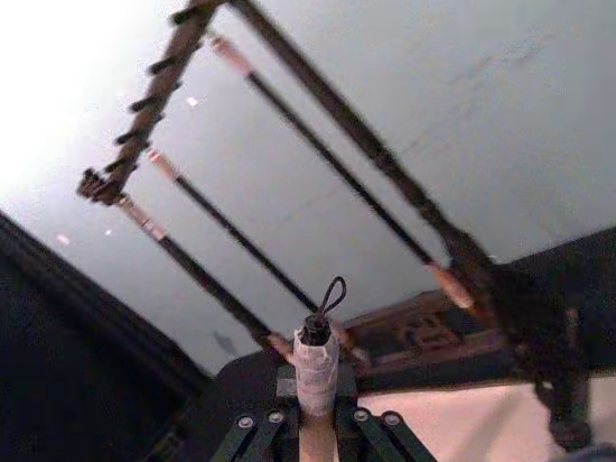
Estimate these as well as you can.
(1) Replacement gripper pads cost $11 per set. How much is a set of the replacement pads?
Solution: A set costs $11.
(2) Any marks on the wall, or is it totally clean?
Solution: It isn't totally clean; there are a few small whitish specks and some faint smudges on it.
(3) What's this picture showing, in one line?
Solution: It's a tilted close-range view of a dark wooden rack with slim rods on a pale wall, with a cord-looped rod tip in the foreground.
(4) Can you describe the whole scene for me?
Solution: A dark wooden rack with pegs along one rail and several slim dark rods with pale ends stands against a pale blue-green wall. In the foreground, a rod with a white-wrapped tip and a dark cord loop sits between the gripper's dark parts. The image is tilted and a bit blurry, with a bright glare at the upper left.
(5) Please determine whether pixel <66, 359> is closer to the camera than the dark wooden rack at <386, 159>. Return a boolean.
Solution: false
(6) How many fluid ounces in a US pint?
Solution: There are 16 US fluid ounces in a US pint.
